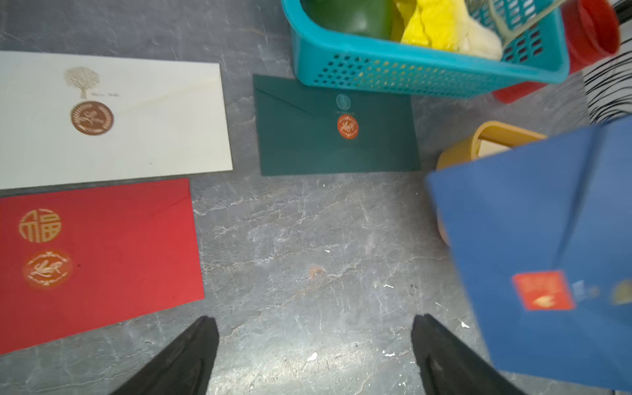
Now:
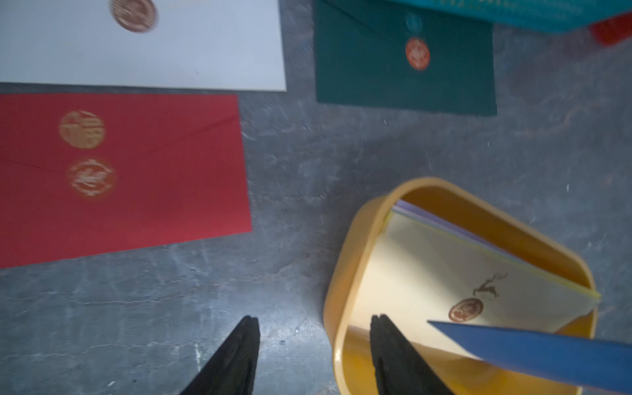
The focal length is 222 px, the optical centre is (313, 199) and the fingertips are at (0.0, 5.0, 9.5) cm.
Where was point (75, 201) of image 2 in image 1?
[31, 293]
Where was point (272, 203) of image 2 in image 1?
[224, 270]
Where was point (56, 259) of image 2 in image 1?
[10, 351]
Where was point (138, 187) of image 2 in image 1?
[94, 271]
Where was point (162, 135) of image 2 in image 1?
[118, 221]
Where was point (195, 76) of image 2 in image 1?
[148, 166]
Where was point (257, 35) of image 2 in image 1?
[205, 125]
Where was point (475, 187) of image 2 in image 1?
[409, 231]
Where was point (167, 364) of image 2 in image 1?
out of view
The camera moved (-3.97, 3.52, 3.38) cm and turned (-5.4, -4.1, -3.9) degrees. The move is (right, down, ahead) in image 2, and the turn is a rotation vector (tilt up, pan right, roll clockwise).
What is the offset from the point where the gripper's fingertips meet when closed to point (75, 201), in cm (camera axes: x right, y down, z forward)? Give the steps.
In image 1: (31, 293)
Lens distortion: small, but non-square pixels can throw off triangulation
Depth ~ 15.8 cm
Right of the camera = (x - centre x) * depth / focal length = (75 - 313) * 15.8 / 222 = -16.9 cm
Down from the camera = (y - centre y) * depth / focal length = (201 - 199) * 15.8 / 222 = 0.1 cm
Offset = (right, down, depth) - fingertips = (-16.9, 0.1, 15.8) - (0.0, 5.0, 9.5) = (-16.9, -4.9, 6.3) cm
Between the fingers? no
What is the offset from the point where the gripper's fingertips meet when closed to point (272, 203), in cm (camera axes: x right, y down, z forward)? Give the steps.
In image 1: (224, 270)
Lens distortion: small, but non-square pixels can throw off triangulation
Depth ~ 19.5 cm
Right of the camera = (x - centre x) * depth / focal length = (272 - 313) * 19.5 / 222 = -3.6 cm
Down from the camera = (y - centre y) * depth / focal length = (203 - 199) * 19.5 / 222 = 0.4 cm
Offset = (right, down, depth) - fingertips = (-3.6, 0.4, 19.5) - (0.0, 5.0, 9.5) = (-3.6, -4.6, 10.0) cm
Between the fingers? no
